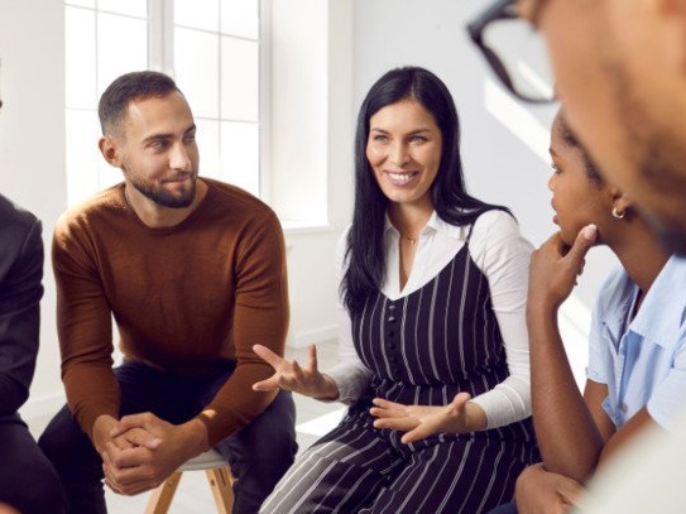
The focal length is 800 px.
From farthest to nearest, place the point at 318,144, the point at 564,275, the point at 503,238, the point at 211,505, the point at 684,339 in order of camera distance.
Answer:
1. the point at 318,144
2. the point at 211,505
3. the point at 503,238
4. the point at 564,275
5. the point at 684,339

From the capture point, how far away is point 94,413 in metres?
1.68

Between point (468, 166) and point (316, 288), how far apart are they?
112cm

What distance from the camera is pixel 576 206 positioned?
1.27 metres

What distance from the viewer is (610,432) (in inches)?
53.4

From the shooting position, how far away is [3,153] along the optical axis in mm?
3066

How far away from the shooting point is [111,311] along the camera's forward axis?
6.27ft

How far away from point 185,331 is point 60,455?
14.8 inches

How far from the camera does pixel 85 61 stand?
12.3 feet

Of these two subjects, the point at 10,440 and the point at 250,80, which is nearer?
the point at 10,440

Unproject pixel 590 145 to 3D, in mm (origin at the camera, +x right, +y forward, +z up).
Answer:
(104, 336, 47)

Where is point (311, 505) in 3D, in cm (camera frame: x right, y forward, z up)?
(-6, 144, -45)

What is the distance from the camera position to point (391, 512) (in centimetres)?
138

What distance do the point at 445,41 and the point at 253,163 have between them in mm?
1313

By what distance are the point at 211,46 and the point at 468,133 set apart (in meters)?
1.49

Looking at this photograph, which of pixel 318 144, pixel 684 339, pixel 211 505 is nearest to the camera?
pixel 684 339

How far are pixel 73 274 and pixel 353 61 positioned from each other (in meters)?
3.22

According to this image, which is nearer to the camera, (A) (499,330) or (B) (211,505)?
(A) (499,330)

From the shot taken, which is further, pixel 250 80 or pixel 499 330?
pixel 250 80

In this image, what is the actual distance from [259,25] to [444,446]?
12.2ft

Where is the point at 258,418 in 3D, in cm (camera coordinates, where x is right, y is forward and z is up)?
(-18, 175, -35)

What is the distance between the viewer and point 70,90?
3.69 metres

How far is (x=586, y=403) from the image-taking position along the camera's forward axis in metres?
1.36
